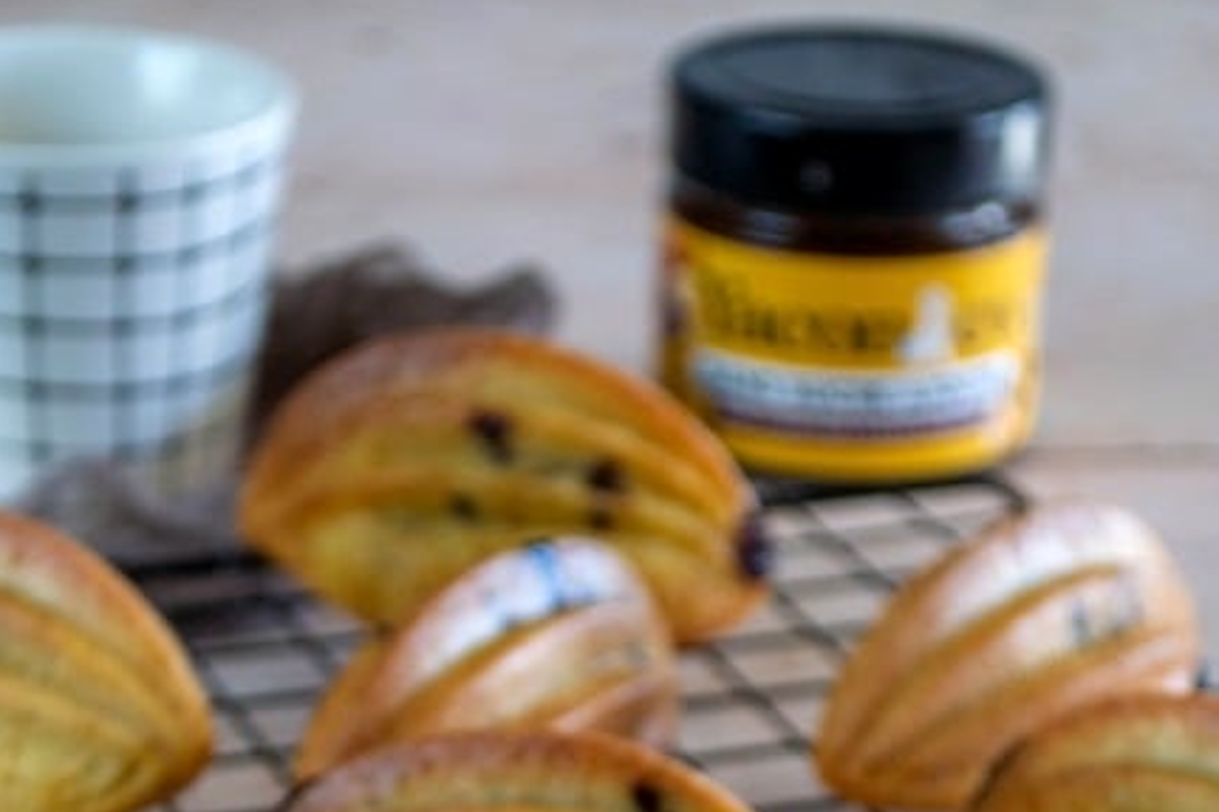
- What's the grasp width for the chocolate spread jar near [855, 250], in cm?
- It measures about 6.4 centimeters.
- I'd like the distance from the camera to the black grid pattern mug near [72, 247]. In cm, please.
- It's roughly 90.1 centimeters from the lens.
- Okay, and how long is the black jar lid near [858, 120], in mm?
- About 64 millimeters, I think.
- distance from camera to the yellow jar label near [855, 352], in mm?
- It's about 930 millimeters away.
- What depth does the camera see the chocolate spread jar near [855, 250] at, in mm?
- It's 918 millimeters away.
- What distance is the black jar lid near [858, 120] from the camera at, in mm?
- 911 millimeters or so.
